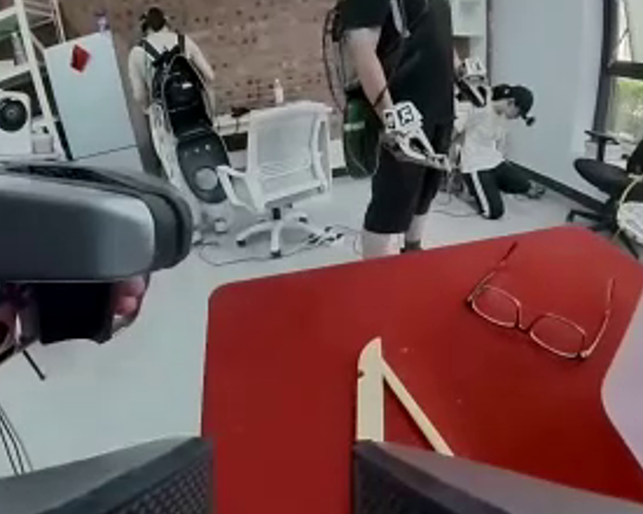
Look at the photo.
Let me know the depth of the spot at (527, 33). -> 2.689 metres
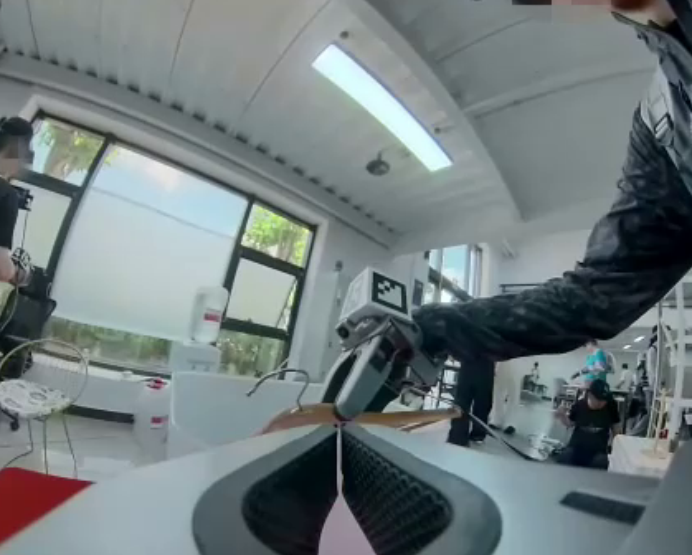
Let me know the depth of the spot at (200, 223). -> 2.578 metres
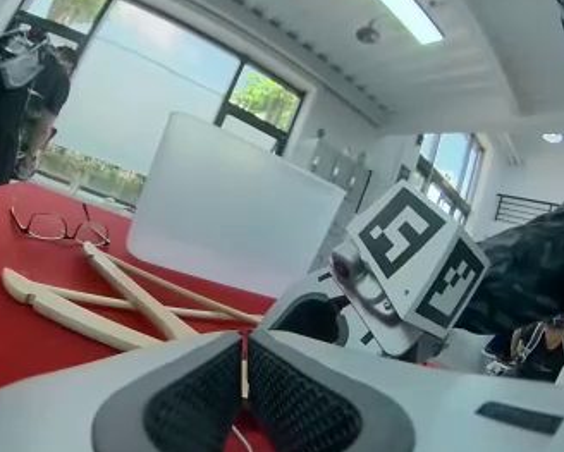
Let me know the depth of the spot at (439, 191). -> 5.273 metres
